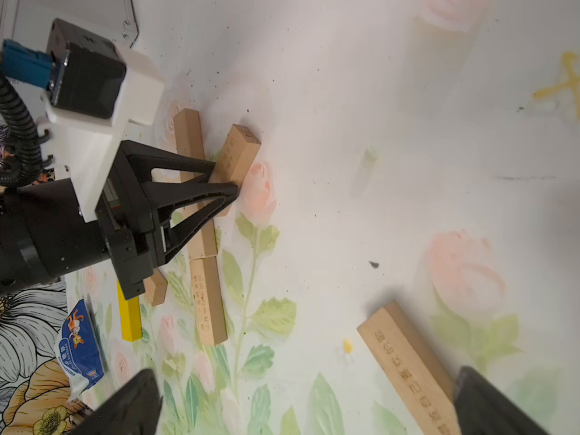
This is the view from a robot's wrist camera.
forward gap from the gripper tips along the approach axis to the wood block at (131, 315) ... 9.4 inches
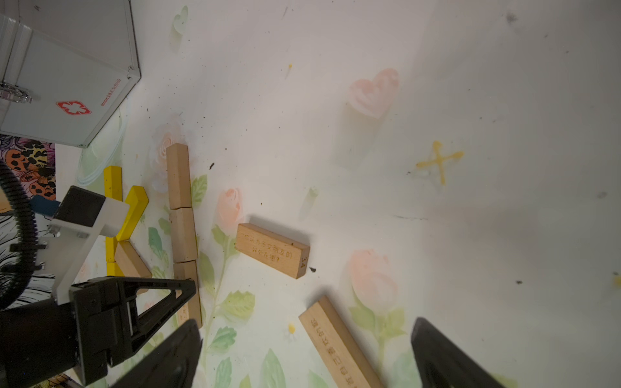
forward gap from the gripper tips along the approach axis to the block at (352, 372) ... 1.0 inches
